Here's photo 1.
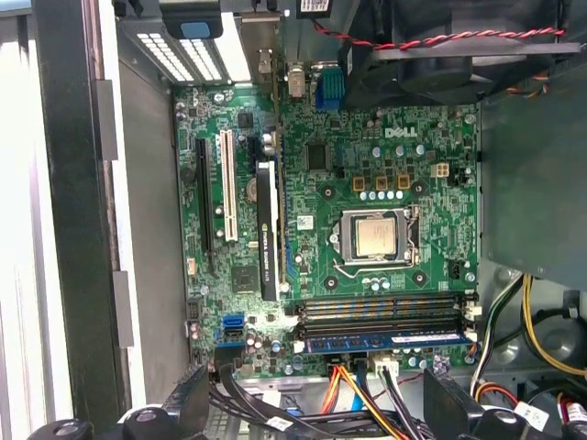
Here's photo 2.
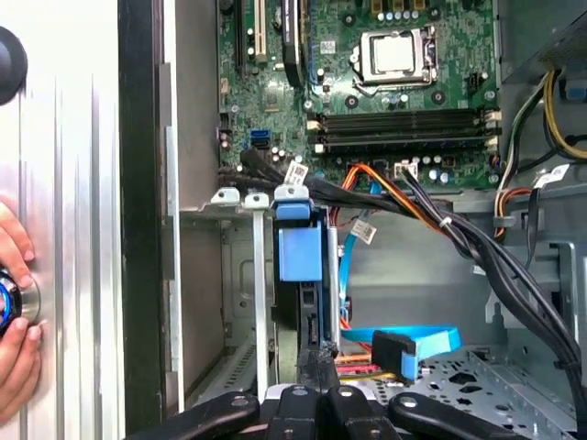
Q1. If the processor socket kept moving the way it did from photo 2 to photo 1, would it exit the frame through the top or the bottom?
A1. the bottom

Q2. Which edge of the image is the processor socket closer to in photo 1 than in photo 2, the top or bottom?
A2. bottom

